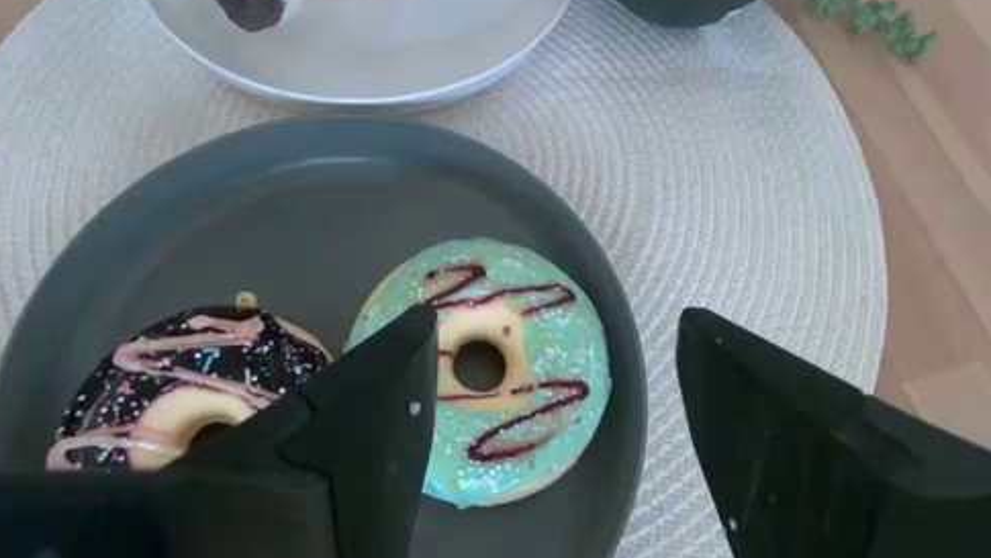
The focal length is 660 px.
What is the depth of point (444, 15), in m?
0.30
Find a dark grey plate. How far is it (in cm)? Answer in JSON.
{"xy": [282, 215], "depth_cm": 24.4}
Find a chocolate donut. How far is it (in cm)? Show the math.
Pixel: (209, 364)
Edge pixels: (144, 332), (200, 432)
Span in the image = √((200 - 144)² + (432 - 332)²) = 115 px
Physical span ≈ 3.3 cm
Depth = focal length · physical span / span in the image = 660 · 3.3 / 115 = 18.9 cm
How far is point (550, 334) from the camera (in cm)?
20.5
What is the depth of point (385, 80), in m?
0.27
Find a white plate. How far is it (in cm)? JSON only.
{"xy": [391, 45], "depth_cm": 29.0}
